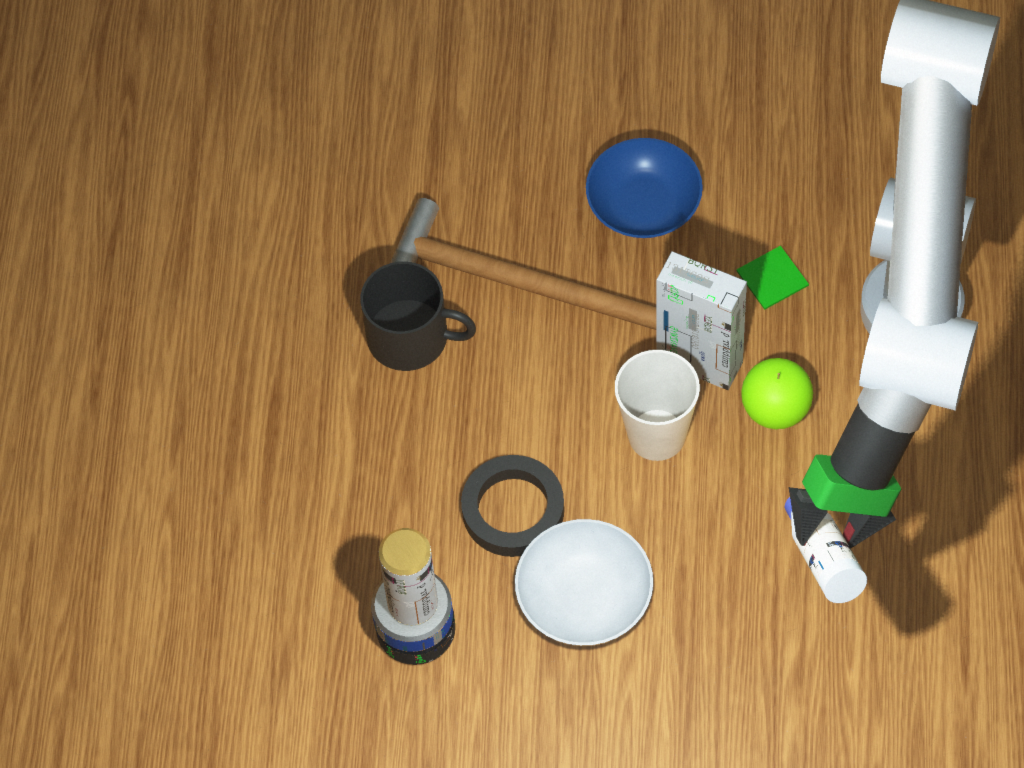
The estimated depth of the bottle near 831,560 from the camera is 3.2 m.
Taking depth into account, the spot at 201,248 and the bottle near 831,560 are 0.9 m apart.
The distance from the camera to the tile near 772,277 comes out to 3.7 m.
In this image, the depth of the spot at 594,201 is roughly 3.8 m.
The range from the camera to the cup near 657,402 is 3.7 m.
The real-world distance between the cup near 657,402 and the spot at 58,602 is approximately 0.7 m.
